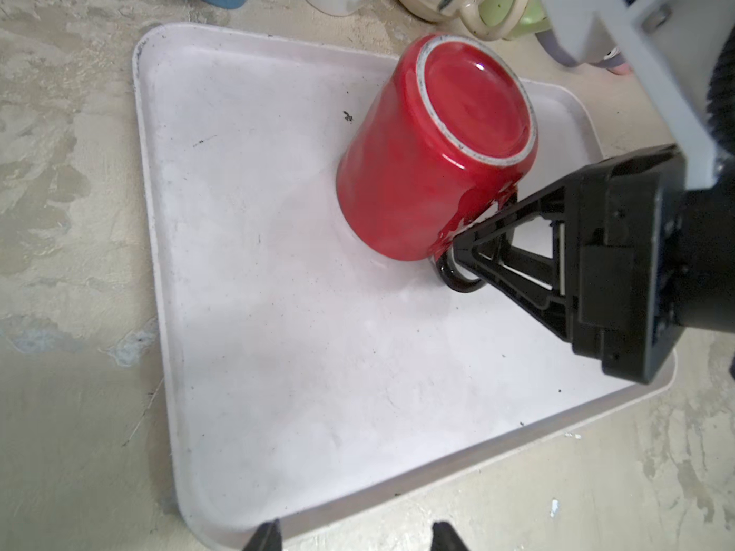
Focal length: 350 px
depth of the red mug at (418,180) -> approximately 0.165 m
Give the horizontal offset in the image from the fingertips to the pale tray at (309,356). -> left by 0.027 m
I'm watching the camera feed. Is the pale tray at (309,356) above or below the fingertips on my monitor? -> above
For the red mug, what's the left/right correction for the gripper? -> right by 0.027 m
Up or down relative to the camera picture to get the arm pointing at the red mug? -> up
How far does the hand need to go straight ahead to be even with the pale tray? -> approximately 0.093 m
